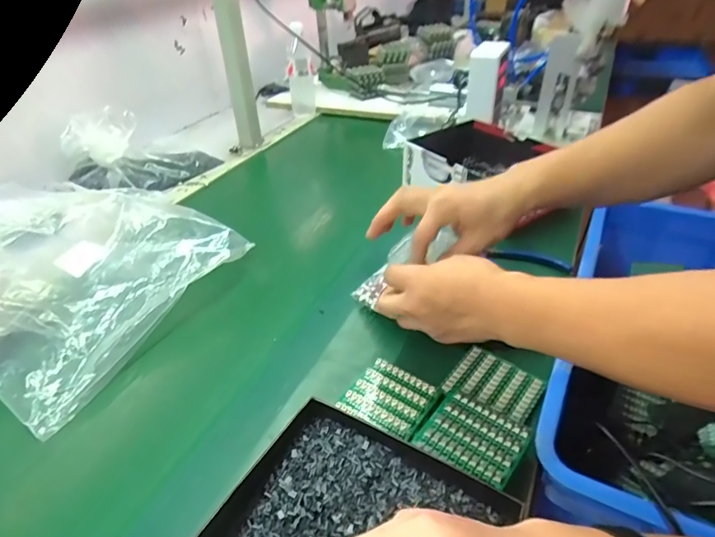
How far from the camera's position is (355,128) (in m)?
1.303

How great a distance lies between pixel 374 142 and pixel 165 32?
60.0 centimetres

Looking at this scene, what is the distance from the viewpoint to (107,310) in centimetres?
57.1

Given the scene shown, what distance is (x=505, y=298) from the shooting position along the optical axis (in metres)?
0.378

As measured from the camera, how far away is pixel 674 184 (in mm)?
491

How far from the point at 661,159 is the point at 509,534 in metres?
0.404

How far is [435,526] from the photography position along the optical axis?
232 mm

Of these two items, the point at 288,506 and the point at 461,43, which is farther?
the point at 461,43

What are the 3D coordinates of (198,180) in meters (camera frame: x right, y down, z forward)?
(-0.330, -0.182, 0.957)

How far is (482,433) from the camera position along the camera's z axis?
420 millimetres

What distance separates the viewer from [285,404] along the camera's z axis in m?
0.483

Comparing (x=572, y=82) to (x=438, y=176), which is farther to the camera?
(x=572, y=82)

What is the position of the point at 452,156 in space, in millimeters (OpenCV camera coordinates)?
(198, -234, 957)

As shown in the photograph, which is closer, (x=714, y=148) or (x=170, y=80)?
(x=714, y=148)

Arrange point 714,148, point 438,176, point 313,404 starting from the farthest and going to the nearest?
point 438,176, point 714,148, point 313,404

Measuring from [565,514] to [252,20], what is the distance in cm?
150.9

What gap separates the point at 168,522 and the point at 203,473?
0.050m

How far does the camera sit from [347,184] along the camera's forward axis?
1.413 metres

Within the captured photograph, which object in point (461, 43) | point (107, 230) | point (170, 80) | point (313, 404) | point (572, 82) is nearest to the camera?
point (313, 404)

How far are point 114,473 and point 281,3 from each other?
4.673 feet

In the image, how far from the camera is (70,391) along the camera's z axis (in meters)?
0.513

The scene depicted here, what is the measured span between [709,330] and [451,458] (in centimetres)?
22.9

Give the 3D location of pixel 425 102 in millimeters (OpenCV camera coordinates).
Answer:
(167, -409, 1134)
